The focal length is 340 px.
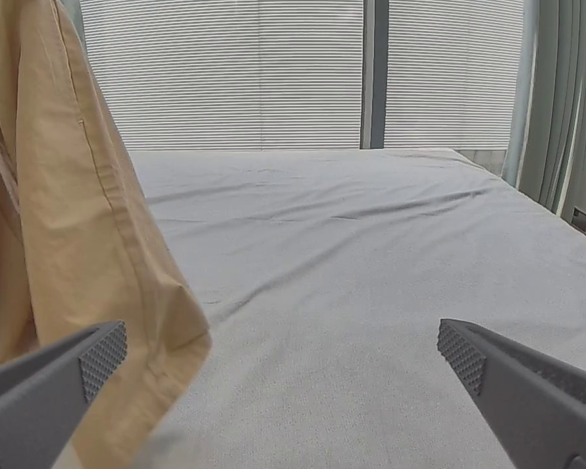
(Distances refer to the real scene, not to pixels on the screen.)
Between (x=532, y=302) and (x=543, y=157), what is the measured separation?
1.248 m

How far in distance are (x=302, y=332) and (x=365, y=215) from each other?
43.9 cm

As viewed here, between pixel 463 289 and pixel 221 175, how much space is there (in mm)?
831

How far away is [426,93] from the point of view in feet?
4.520

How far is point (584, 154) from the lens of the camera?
1358mm

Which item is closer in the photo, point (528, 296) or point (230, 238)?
point (528, 296)

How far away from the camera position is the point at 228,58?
137.6cm

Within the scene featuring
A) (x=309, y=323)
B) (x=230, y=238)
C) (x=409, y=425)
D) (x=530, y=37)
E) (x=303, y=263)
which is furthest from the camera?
(x=530, y=37)

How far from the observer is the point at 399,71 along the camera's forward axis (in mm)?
1334

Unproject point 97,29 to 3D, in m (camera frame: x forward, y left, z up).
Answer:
(1.265, 0.936, 0.921)

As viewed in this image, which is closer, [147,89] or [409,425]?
[409,425]

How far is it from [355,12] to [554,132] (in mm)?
1109

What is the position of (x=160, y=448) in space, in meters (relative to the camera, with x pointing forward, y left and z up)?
(0.346, 0.142, -0.244)

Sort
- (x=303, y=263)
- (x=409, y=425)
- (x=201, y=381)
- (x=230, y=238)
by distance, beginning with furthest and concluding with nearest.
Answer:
(x=230, y=238), (x=303, y=263), (x=201, y=381), (x=409, y=425)

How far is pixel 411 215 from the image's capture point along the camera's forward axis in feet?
2.843

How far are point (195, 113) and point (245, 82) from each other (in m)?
0.278

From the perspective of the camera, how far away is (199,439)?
363 millimetres

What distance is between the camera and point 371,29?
1.254m

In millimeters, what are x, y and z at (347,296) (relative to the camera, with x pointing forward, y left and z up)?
(588, -92, -107)

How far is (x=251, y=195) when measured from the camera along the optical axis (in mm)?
978

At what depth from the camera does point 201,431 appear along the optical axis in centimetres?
37.3

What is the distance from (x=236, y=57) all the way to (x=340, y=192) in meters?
0.856

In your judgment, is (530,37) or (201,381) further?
(530,37)
